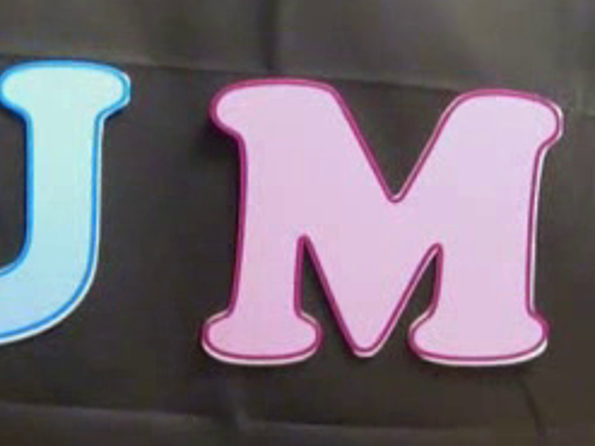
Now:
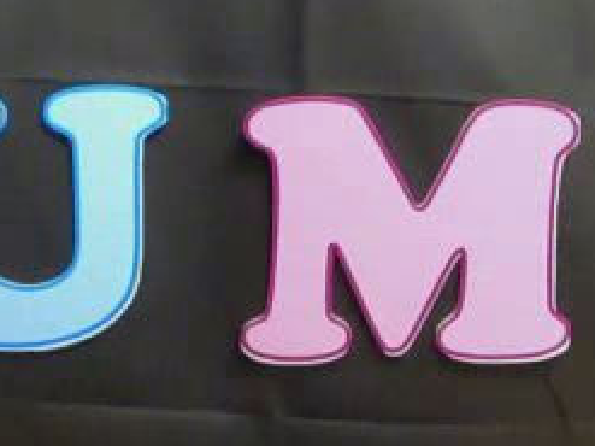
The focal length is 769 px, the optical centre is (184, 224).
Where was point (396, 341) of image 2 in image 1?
[367, 340]
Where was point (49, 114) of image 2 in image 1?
[4, 91]
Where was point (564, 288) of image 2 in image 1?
[542, 287]
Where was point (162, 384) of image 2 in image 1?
[117, 383]
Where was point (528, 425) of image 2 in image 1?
[501, 430]
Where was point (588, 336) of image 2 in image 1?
[565, 337]
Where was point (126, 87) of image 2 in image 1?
[87, 65]
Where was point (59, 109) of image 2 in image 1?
[14, 86]
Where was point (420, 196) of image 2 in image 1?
[396, 187]
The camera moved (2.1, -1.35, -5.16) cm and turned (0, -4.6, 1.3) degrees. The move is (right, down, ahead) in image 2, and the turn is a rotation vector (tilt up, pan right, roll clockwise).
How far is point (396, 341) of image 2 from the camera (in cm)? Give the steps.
Same point in image 1: (367, 340)
Lens distortion: too large to triangulate
Estimated depth ≈ 77.3 cm
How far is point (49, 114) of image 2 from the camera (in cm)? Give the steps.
Same point in image 1: (4, 91)
Lens distortion: too large to triangulate
Estimated depth ≈ 80.5 cm
